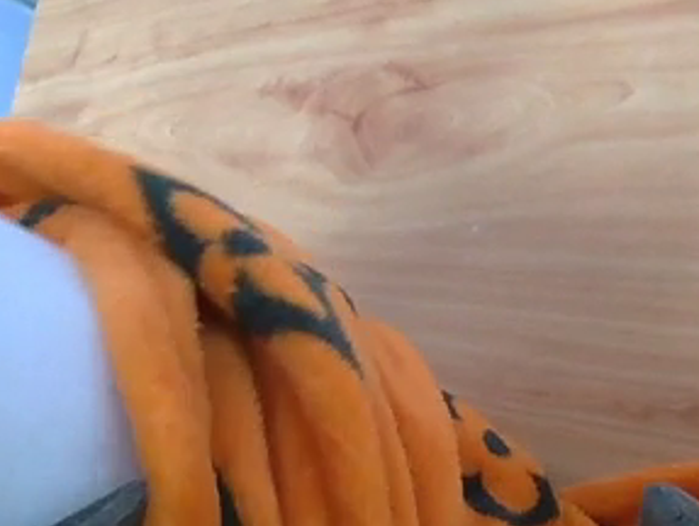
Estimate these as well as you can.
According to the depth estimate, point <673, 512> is 12.3cm from the camera.
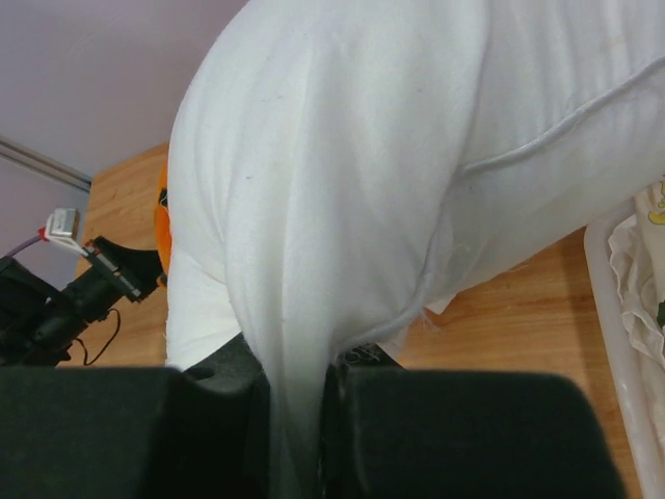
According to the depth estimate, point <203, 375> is 6.9cm from the camera.
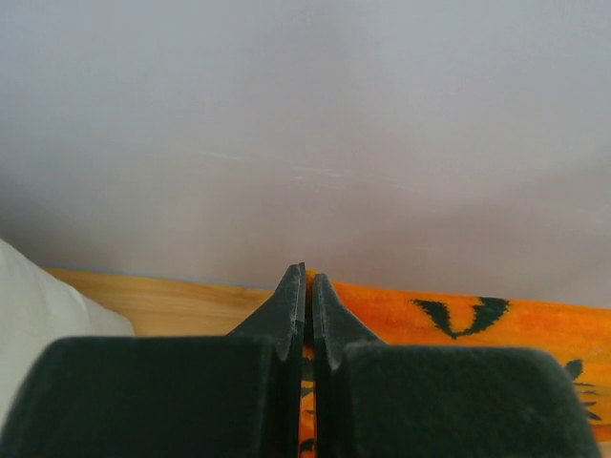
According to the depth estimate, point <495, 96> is 30.2cm from the camera.
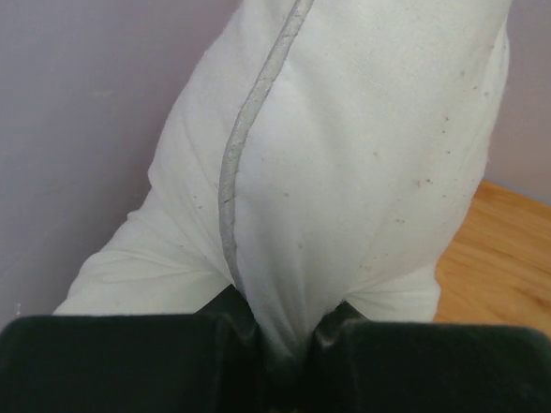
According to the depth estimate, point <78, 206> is 24.1cm from the camera.
